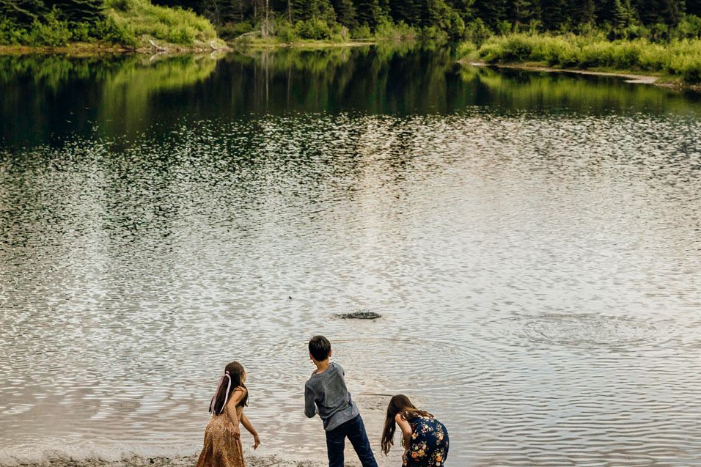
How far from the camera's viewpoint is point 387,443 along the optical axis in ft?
43.2

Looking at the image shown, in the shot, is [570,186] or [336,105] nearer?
[570,186]

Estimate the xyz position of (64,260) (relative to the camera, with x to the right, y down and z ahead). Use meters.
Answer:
(-6.97, 0.66, 26.71)

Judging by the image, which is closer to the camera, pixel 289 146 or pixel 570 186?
pixel 570 186

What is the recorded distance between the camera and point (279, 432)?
16027mm

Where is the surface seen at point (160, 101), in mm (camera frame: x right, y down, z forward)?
(-12097, -8415, 69941)

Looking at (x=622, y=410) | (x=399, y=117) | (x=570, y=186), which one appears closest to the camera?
(x=622, y=410)

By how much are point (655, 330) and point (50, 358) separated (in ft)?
38.0

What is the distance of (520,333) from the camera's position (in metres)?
21.4

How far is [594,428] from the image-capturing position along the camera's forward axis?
53.6 feet

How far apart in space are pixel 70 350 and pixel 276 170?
2329 centimetres

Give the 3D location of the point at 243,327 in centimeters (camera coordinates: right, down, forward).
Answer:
(-208, 182, 2136)

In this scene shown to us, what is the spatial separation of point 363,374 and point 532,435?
144 inches

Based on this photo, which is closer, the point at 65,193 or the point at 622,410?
the point at 622,410

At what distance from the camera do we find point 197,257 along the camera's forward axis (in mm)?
27125

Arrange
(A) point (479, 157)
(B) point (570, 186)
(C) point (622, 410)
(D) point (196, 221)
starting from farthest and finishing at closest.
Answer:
(A) point (479, 157) → (B) point (570, 186) → (D) point (196, 221) → (C) point (622, 410)

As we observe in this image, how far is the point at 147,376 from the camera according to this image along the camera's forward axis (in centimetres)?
1836

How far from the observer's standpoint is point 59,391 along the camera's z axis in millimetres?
17518

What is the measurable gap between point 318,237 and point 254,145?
19.9 m

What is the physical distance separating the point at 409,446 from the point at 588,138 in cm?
4280

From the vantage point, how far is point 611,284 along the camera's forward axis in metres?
25.4

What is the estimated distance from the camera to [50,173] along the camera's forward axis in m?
40.6

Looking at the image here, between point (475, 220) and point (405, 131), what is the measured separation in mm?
24216
